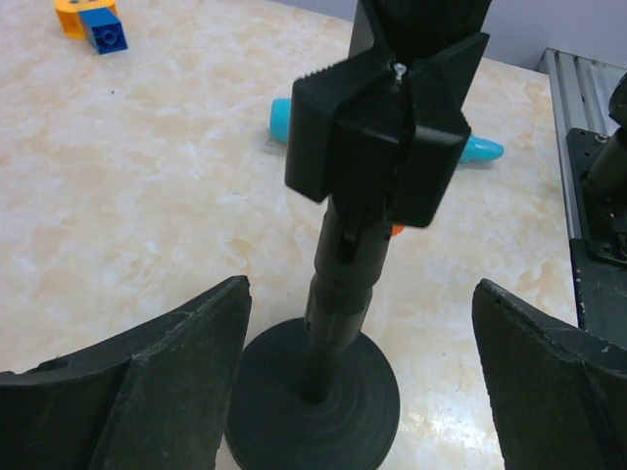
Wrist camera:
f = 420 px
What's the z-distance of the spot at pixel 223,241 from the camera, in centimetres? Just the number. 34.5
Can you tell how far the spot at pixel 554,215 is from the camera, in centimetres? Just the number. 39.2
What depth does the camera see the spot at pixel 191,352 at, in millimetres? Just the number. 103
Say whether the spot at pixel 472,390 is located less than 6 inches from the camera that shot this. No.
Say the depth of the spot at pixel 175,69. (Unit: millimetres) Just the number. 489
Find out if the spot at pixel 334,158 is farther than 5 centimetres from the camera Yes.
